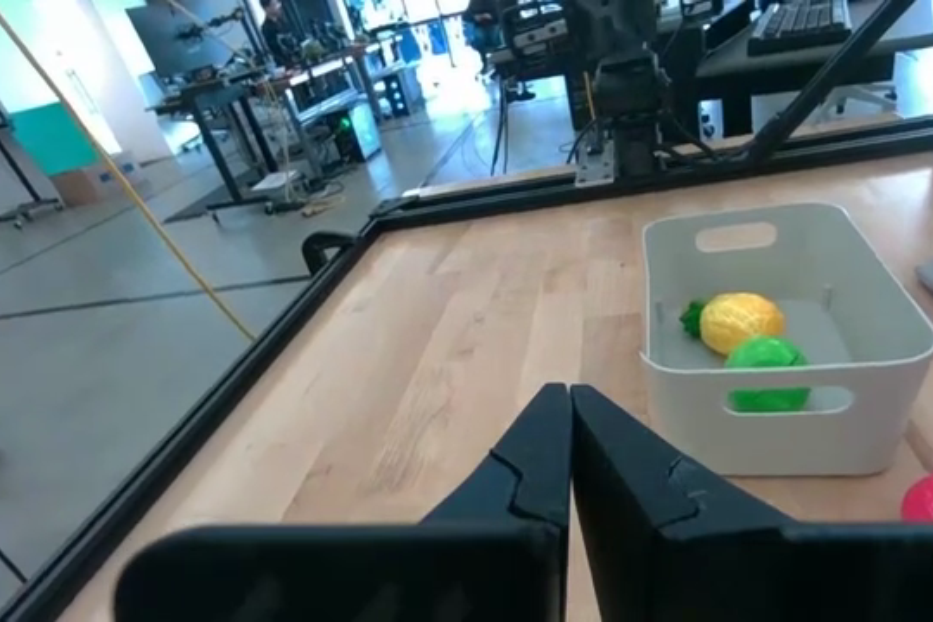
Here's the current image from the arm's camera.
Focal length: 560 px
- For a person standing where the camera is and facing the same way, which hand, left or right, is nearer to the green toy ball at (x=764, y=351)?
a. left b. right
- b.
- If each half of the frame held a separate inventory, which half's inventory, right or left, would contain the green toy ball?
a. left b. right
- b.
